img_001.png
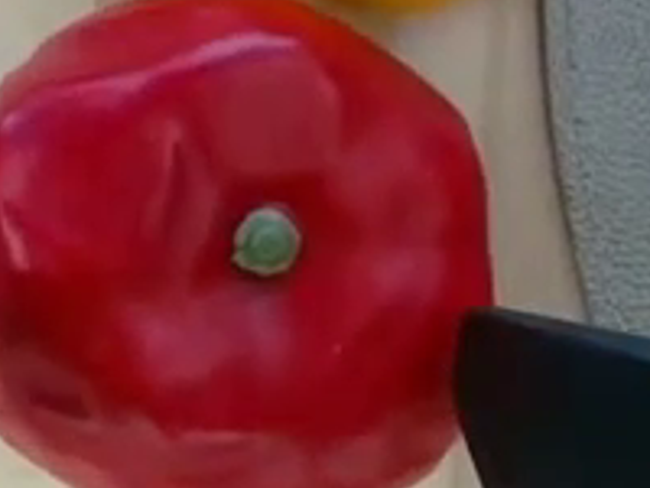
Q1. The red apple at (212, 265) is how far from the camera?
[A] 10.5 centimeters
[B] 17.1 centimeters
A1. A

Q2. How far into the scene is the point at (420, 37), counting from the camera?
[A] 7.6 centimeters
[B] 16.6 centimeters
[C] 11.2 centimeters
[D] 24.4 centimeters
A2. B

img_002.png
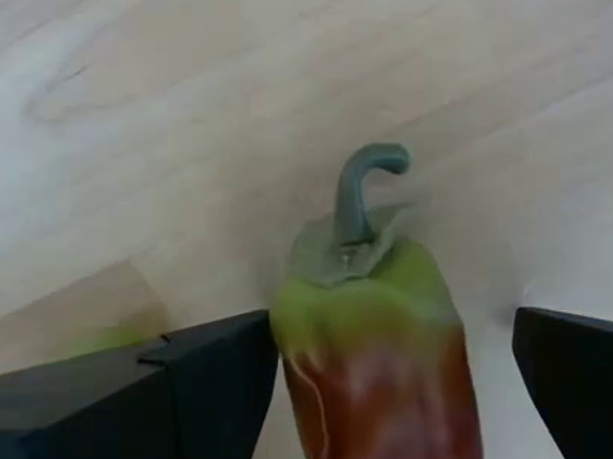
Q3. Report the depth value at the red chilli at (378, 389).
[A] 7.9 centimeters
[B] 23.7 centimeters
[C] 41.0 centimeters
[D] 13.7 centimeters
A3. A

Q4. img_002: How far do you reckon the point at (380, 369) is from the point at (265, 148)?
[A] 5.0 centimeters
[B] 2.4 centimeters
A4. A

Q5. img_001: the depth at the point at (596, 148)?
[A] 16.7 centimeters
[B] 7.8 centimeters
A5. A

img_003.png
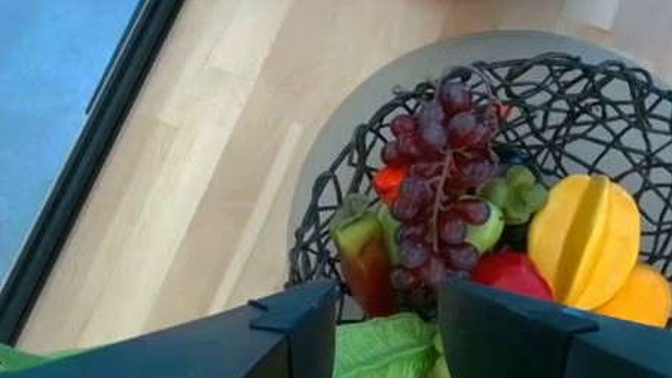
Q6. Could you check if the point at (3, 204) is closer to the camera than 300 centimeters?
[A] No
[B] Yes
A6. B

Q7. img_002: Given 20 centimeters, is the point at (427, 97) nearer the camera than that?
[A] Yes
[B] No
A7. A

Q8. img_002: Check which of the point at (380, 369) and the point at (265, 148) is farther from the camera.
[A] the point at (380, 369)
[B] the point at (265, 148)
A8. B

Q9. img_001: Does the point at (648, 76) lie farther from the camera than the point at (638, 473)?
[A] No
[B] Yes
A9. B

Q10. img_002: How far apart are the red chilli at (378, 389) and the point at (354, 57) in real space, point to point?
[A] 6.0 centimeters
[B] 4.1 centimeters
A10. A

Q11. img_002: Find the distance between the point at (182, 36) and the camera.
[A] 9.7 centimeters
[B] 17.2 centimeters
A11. A

